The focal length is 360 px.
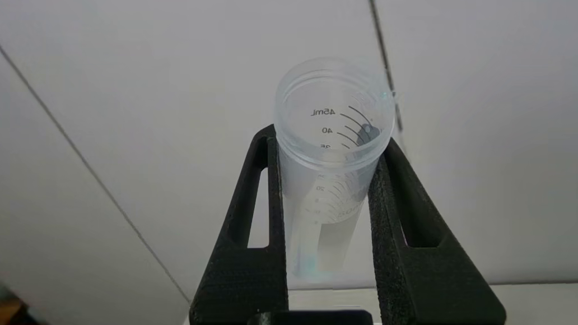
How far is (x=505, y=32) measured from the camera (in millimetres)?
288

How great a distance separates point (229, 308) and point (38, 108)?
49.9 cm

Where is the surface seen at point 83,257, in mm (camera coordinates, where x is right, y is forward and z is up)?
(-363, 647, -168)

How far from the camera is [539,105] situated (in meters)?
0.319

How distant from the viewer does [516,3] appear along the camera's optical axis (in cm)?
27.6

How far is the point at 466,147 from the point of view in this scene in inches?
14.09

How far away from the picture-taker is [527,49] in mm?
293

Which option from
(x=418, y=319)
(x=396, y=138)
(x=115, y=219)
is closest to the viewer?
(x=418, y=319)

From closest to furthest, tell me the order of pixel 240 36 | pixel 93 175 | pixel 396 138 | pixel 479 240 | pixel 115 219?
pixel 240 36 < pixel 396 138 < pixel 479 240 < pixel 93 175 < pixel 115 219

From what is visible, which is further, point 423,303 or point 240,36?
point 240,36

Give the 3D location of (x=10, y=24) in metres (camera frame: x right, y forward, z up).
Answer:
(-0.301, 0.385, 0.149)

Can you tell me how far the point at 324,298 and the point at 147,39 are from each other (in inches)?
16.18

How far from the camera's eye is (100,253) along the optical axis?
0.625 m

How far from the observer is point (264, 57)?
1.133 ft

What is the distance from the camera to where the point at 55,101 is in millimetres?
438

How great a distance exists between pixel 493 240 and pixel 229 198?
1.058 feet

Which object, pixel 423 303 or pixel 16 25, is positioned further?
pixel 16 25

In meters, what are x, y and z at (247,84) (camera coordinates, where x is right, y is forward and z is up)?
(-0.042, 0.366, 0.079)

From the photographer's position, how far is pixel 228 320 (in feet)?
0.216

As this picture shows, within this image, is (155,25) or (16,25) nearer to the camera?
(155,25)

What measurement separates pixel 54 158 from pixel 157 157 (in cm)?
16.7

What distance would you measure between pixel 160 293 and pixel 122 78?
43.1 centimetres

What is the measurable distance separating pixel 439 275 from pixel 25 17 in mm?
467
